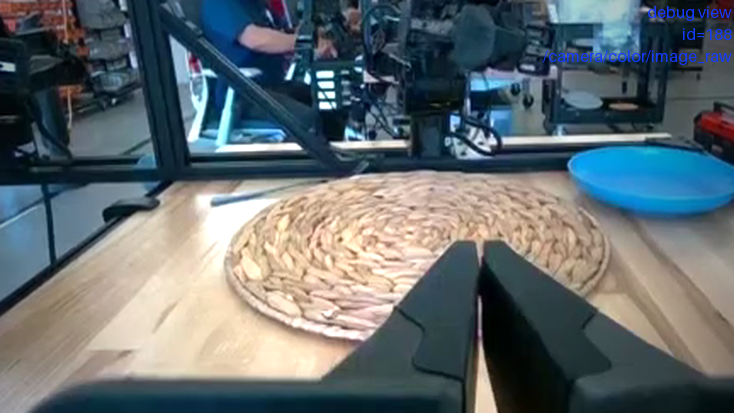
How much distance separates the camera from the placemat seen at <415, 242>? 53.9 cm
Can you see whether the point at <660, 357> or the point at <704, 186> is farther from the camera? the point at <704, 186>
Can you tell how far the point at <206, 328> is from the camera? 44.2 cm
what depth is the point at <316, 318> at 44.0 cm
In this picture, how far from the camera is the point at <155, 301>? 48.9 cm
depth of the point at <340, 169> 77.5 cm
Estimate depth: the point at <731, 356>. 34.0 cm
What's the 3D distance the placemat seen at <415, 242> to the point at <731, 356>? 28.2 cm
